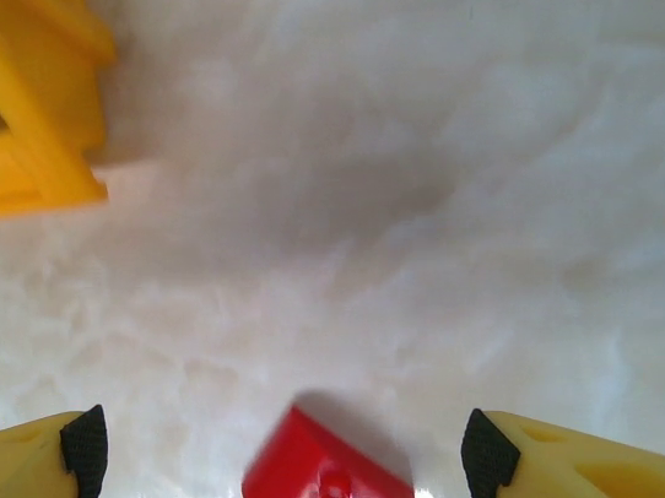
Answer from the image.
**How much does the wrist need to advance for the fingertips to be even with the red lego (centimetres)? Roughly is fine.**
3 centimetres

**sideways move needed to align with the red lego (centimetres)? Roughly is fine.**
right 1 centimetre

